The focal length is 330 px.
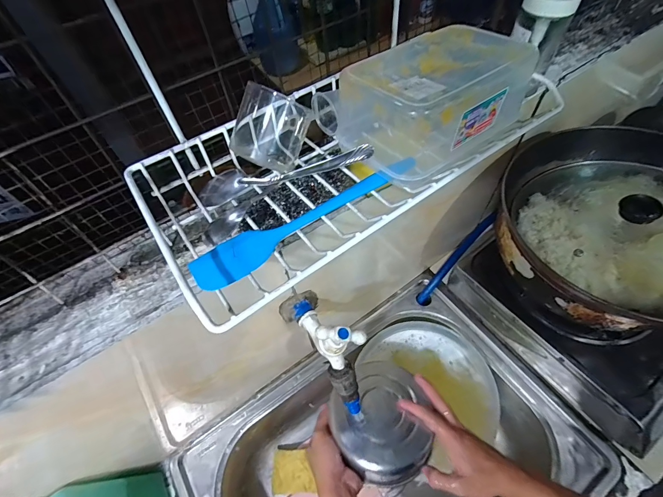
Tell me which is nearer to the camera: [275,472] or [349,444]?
[349,444]

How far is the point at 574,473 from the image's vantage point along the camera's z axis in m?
0.512

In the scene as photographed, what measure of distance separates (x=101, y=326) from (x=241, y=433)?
14.60 inches

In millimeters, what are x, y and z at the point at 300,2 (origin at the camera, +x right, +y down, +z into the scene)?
(-117, -920, 1241)

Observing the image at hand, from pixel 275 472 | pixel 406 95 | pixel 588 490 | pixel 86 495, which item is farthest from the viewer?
pixel 275 472

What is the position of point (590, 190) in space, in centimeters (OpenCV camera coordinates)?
(38.1, -8.5, 48.7)

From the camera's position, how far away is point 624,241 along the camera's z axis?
0.423m

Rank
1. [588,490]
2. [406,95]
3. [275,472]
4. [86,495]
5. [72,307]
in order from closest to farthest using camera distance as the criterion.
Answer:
[406,95] < [72,307] < [86,495] < [588,490] < [275,472]

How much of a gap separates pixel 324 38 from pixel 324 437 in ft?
4.589

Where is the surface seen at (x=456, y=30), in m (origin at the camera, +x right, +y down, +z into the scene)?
(0.116, -0.203, 0.308)

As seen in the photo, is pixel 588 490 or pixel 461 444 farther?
pixel 588 490

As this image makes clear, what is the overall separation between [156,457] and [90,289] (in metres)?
0.363

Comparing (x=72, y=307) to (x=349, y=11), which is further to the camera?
(x=349, y=11)

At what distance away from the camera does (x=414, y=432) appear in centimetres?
44.5

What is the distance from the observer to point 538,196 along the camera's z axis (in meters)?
0.528

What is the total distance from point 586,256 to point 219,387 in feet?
1.998

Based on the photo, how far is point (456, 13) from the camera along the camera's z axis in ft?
4.921

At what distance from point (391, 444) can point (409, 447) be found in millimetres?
26

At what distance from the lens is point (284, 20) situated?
47.51 inches

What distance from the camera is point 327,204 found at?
28.4cm

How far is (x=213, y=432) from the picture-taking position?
0.571 m

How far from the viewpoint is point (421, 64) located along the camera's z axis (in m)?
0.276

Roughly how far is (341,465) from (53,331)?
35.9 cm
